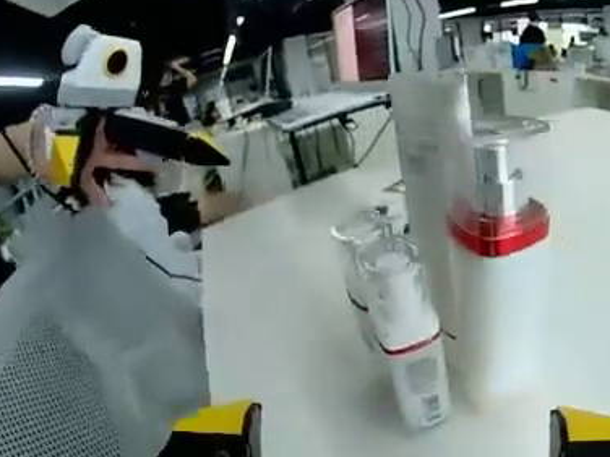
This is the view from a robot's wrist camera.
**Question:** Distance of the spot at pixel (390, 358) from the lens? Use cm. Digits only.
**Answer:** 14.7

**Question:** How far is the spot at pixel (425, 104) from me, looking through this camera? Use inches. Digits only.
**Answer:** 5.7

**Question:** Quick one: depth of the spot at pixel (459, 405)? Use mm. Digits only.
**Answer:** 177

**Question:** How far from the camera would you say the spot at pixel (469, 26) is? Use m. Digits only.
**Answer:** 4.145

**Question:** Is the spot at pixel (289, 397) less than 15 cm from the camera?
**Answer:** no

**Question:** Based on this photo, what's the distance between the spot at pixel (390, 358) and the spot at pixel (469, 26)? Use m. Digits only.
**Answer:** 5.632

